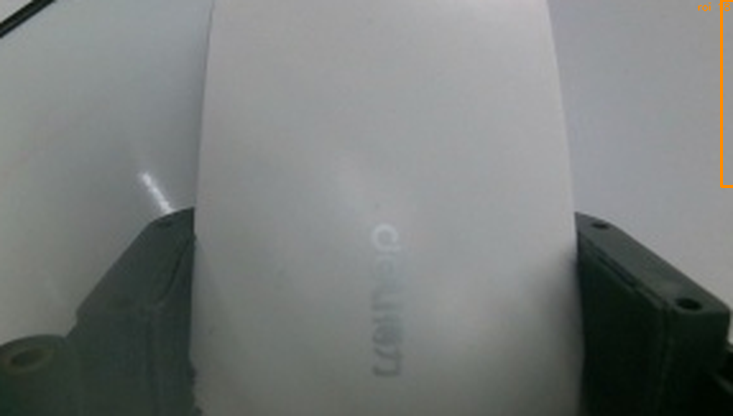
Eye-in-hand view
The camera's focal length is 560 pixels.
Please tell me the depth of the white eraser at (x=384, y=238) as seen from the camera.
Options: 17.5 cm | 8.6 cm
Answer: 8.6 cm
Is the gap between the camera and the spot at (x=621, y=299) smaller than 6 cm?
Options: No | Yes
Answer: No
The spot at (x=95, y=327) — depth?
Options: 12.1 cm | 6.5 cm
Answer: 6.5 cm
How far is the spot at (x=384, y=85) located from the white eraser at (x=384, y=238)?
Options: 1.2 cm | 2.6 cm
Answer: 2.6 cm
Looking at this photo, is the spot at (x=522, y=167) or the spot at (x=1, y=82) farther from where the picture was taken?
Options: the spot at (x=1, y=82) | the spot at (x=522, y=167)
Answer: the spot at (x=1, y=82)
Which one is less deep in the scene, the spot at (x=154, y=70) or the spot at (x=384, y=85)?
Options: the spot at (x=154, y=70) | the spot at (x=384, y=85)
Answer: the spot at (x=384, y=85)
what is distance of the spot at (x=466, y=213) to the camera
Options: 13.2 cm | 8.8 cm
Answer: 8.8 cm
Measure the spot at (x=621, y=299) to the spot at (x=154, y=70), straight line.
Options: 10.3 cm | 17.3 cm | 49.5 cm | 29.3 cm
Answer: 10.3 cm
